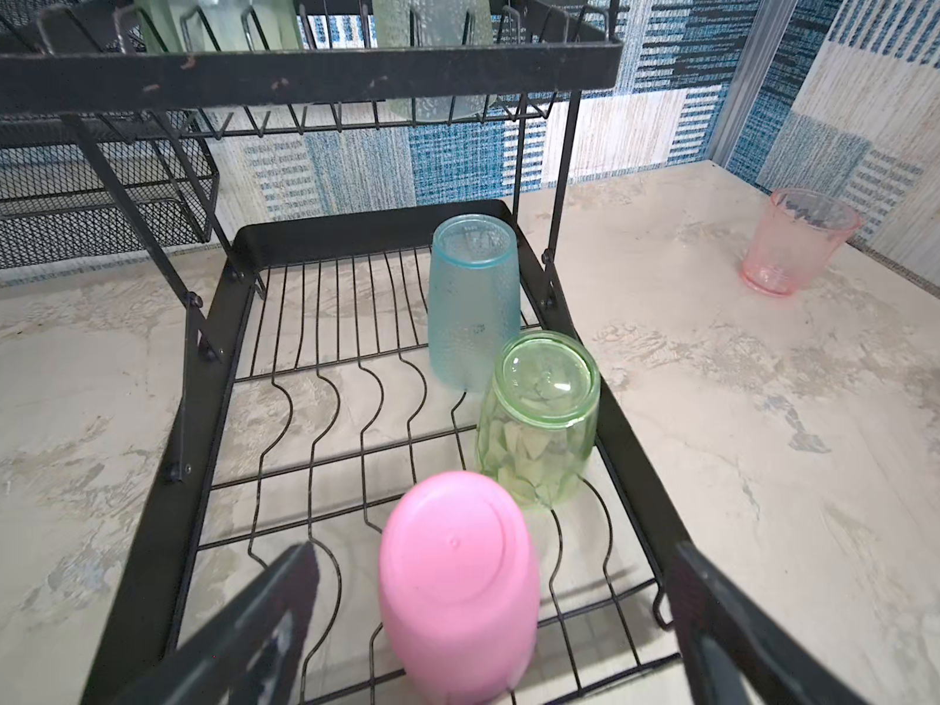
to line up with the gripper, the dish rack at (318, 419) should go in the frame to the right.
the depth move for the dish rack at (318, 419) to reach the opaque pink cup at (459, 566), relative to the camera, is closer
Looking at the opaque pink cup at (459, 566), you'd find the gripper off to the right in this shot.
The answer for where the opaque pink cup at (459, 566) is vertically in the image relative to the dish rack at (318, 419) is down.
